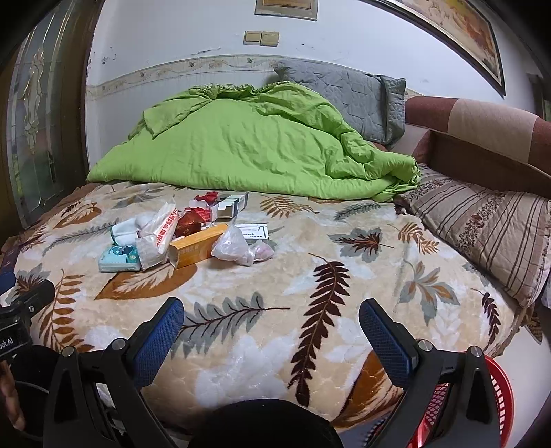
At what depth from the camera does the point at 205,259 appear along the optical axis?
33.2 centimetres

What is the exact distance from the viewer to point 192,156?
2.060ft

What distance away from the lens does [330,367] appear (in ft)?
0.625

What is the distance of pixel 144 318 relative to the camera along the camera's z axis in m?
0.212

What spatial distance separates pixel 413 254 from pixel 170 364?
44.8 cm

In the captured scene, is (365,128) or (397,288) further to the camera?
(365,128)

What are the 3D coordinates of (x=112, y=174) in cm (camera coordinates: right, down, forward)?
(-59.7, -24.0, 59.7)

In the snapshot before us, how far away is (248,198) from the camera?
584 millimetres

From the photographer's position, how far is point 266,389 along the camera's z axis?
6.68 inches

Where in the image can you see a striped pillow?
[482,223]

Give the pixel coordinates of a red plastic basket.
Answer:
[507, 404]

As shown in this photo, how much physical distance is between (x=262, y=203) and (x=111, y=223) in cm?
38.9

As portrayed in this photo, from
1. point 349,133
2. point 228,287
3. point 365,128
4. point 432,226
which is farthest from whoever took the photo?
point 365,128

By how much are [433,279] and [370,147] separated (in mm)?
578

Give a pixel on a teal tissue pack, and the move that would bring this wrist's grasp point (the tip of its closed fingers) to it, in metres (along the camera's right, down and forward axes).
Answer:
[119, 259], offset (-0.238, -0.004, 0.137)

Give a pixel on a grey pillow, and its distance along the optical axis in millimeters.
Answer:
(344,92), 754 millimeters

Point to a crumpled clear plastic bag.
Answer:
[234, 246]

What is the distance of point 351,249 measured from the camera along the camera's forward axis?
0.395 m

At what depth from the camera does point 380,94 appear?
751 mm

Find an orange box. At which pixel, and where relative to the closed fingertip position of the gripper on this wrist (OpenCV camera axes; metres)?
(197,244), offset (-0.112, -0.027, 0.173)

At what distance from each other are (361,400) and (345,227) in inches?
15.07

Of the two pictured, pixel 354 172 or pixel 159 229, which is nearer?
pixel 159 229

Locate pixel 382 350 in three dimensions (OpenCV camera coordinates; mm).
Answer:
(50, 51, 77)
